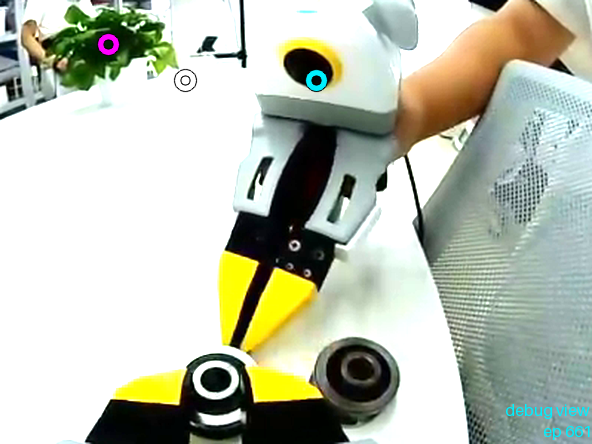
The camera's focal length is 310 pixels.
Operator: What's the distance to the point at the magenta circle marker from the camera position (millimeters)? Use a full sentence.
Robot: From the lens, the point at the magenta circle marker is about 584mm away.
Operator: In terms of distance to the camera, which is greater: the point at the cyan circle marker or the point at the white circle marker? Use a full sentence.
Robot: Between the point at the cyan circle marker and the point at the white circle marker, the more distant from the lens is the point at the white circle marker.
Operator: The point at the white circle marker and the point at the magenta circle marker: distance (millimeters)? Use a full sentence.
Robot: From the point at the white circle marker to the point at the magenta circle marker it is 581mm.
